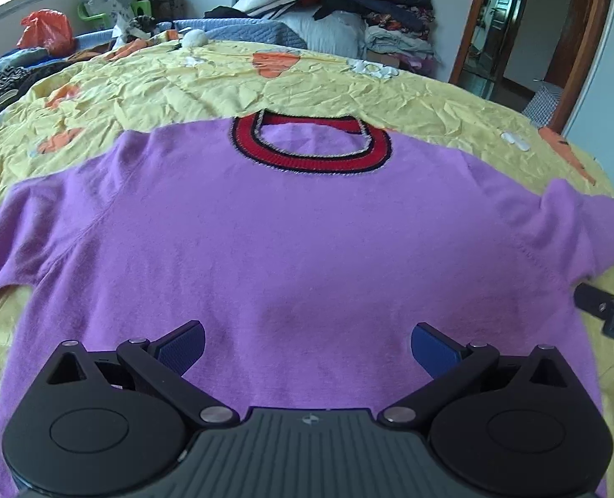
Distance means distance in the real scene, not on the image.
straight-line distance the point at (128, 205) to the point at (126, 228): 1.1 in.
depth reading for the point at (126, 228): 8.6 in.
the point at (144, 134) distance to camera: 11.8 in.
